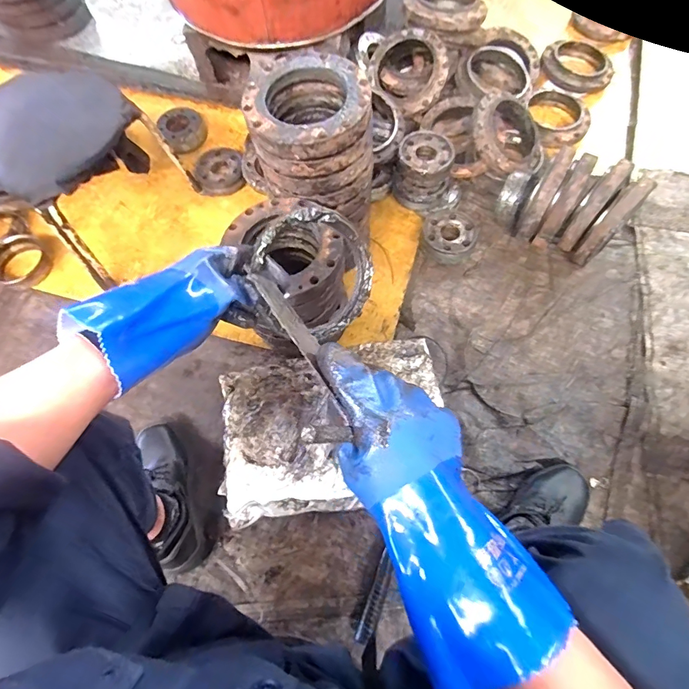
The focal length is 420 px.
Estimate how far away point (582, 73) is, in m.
1.162
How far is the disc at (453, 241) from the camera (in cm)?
97.0
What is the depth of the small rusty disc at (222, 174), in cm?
105.3
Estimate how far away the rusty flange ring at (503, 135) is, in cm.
98.6
